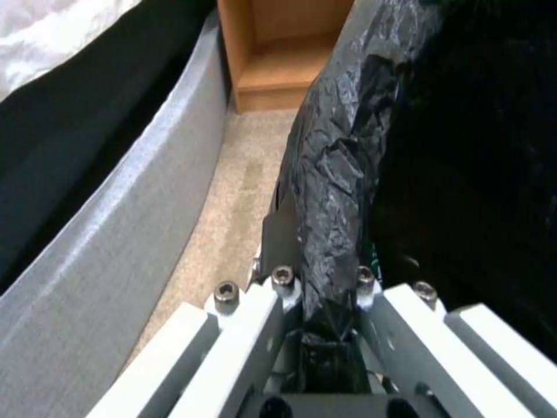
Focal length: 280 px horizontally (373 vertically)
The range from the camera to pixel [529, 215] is 189 millimeters.
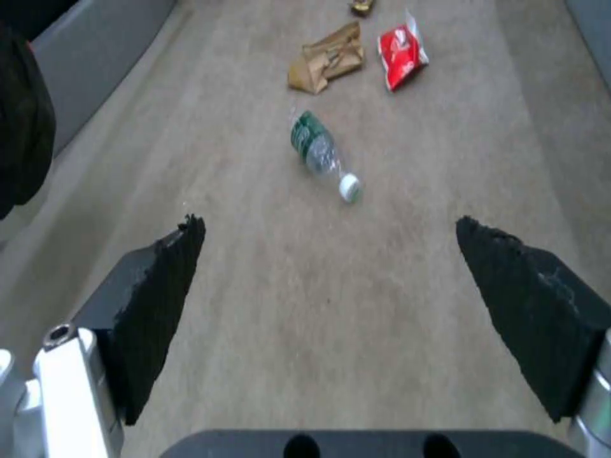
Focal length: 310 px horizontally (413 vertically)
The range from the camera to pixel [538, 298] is 83 millimeters.
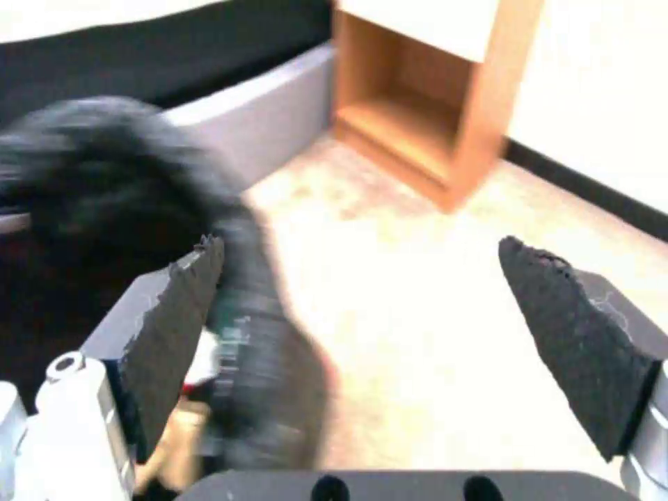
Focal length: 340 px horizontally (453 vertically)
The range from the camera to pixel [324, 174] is 920 millimeters.
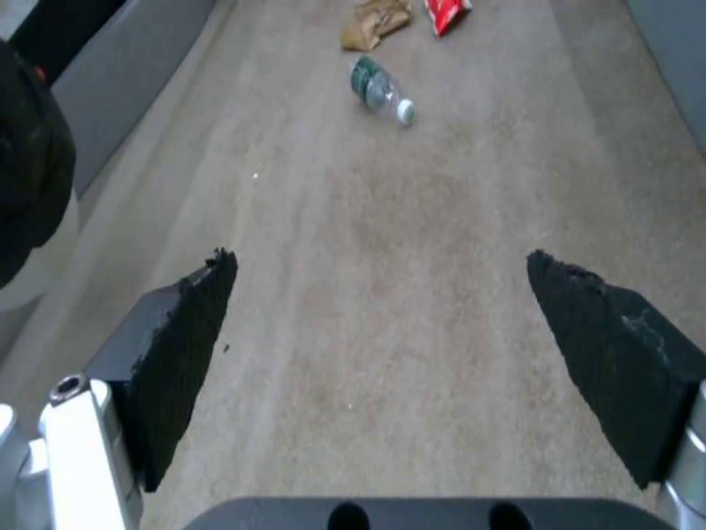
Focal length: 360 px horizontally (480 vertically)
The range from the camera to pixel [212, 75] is 1089 millimeters.
